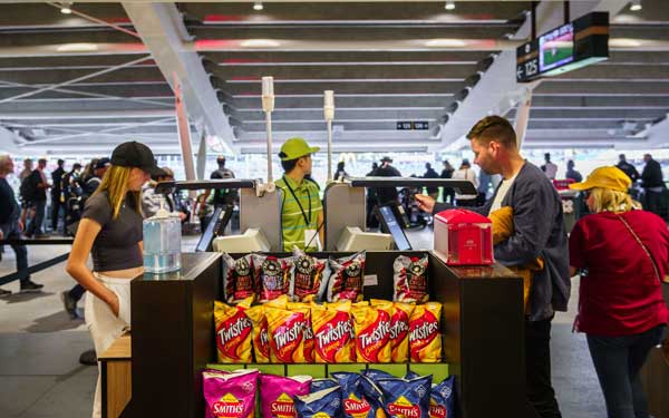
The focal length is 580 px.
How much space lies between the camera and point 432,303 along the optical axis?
5.75ft

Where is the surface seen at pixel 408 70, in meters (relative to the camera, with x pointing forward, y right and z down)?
(12.05, 1.55, -2.88)

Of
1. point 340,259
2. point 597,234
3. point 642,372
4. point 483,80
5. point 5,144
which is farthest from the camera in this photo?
point 5,144

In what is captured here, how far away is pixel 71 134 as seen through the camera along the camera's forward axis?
18.1 metres

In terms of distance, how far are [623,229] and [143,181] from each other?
2260 millimetres

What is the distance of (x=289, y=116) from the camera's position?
15523mm

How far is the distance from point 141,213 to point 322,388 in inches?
67.8

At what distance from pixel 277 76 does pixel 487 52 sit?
425cm

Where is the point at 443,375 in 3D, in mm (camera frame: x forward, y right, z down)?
(1643, 309, 472)

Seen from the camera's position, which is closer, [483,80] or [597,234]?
[597,234]

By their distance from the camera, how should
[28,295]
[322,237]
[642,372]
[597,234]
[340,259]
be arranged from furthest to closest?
[28,295], [322,237], [642,372], [597,234], [340,259]

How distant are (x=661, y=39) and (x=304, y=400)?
10.9 metres

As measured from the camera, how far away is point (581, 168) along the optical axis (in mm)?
18109

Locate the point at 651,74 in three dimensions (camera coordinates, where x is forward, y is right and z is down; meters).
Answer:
(12.35, 6.78, -2.88)

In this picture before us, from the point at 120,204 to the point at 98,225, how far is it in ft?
0.51

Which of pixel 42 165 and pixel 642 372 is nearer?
pixel 642 372

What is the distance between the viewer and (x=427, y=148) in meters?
18.9

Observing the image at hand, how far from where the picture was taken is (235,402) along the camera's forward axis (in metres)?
1.58

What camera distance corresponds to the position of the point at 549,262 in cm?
236

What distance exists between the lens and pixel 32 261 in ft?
30.7

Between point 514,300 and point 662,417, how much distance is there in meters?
2.21

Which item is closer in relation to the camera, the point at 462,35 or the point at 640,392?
the point at 640,392

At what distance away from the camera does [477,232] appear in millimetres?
1688
